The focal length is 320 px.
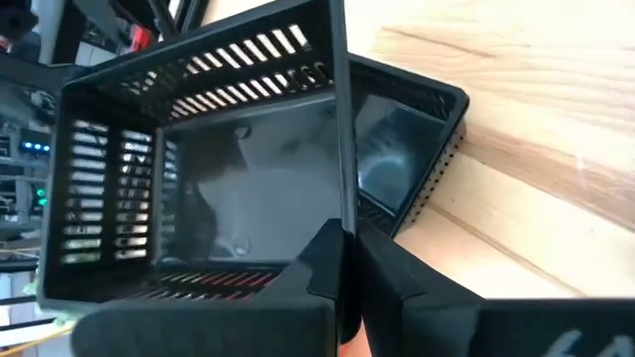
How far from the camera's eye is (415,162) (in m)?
0.26

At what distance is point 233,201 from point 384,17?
0.772 ft

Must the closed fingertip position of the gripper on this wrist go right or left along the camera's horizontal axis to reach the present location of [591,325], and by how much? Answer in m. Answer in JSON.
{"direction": "right", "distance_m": 0.020}

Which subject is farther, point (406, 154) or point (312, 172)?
point (406, 154)

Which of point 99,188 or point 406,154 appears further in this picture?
point 406,154

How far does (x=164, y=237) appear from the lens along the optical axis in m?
0.20

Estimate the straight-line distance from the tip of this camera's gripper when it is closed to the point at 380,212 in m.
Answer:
0.16

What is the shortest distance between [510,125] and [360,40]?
0.17 m

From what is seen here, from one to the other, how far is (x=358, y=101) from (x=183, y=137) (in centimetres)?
16.5

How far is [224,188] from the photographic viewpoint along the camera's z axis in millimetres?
185

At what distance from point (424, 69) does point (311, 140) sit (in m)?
0.15

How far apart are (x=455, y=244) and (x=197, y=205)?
0.18m

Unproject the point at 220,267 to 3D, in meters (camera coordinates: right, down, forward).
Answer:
(-0.055, 0.048, 0.178)

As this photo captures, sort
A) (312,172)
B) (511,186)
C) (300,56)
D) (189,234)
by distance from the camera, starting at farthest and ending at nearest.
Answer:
(511,186), (189,234), (312,172), (300,56)

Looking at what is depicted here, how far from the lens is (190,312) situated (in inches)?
1.38

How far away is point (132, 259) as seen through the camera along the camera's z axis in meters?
0.19

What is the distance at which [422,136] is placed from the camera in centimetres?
25.4

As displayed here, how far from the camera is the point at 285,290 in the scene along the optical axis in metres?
0.06

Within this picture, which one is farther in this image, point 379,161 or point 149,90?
point 379,161

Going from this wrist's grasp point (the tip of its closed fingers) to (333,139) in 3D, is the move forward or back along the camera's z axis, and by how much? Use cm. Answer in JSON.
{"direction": "forward", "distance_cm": 5.4}

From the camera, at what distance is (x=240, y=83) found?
0.17 meters

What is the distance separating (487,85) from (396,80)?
0.08 meters

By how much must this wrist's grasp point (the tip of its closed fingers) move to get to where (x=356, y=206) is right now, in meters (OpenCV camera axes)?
(0.001, -0.011, -0.013)

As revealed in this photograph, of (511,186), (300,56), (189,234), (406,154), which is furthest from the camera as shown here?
(406,154)

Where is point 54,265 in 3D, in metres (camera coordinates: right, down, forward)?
(-0.130, 0.041, 0.156)

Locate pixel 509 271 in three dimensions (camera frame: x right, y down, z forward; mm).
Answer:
(124, 59, 208)

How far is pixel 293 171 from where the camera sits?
0.558 ft
